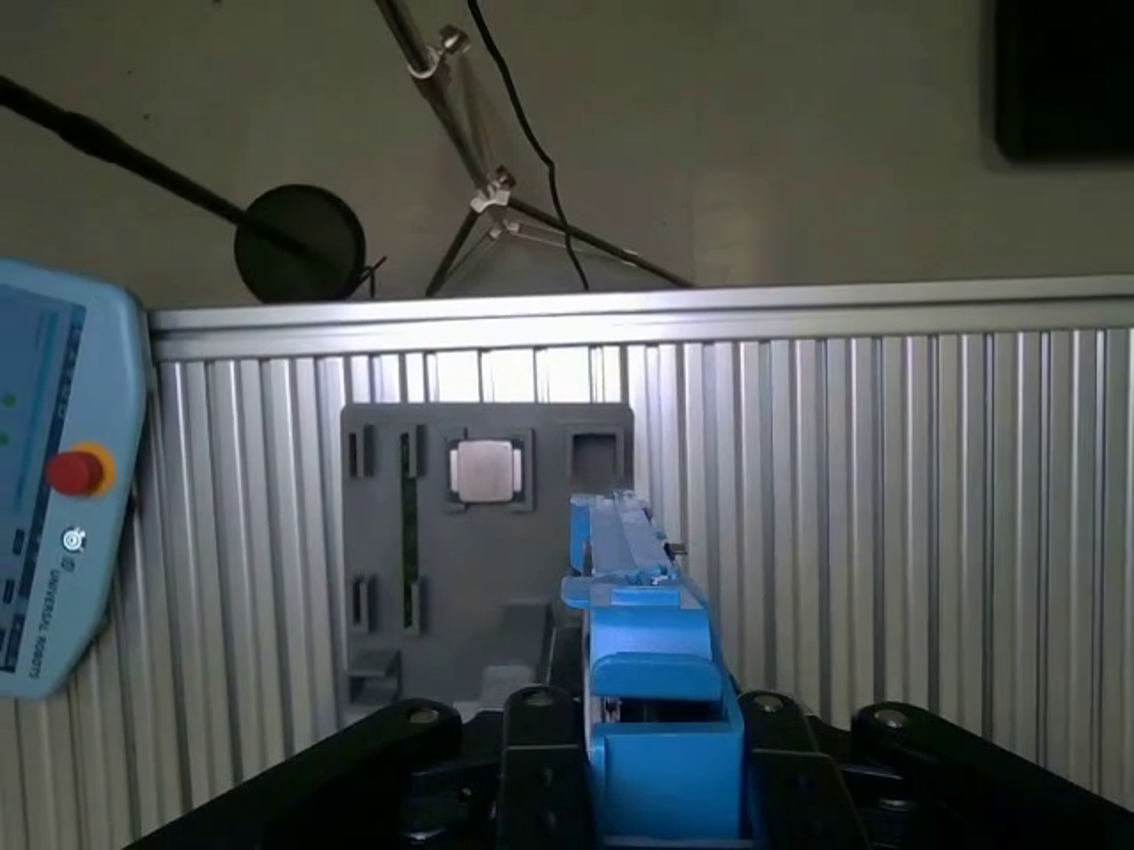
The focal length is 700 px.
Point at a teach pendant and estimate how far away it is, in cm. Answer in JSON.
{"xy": [54, 498], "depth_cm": 46.2}
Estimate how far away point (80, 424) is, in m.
0.458
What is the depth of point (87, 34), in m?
1.265
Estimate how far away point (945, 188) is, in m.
1.275
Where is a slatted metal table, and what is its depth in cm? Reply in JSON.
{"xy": [886, 532], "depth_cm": 50.3}
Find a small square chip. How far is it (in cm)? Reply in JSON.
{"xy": [489, 471], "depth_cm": 47.9}
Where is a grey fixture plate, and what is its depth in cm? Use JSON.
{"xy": [381, 532], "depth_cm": 49.3}
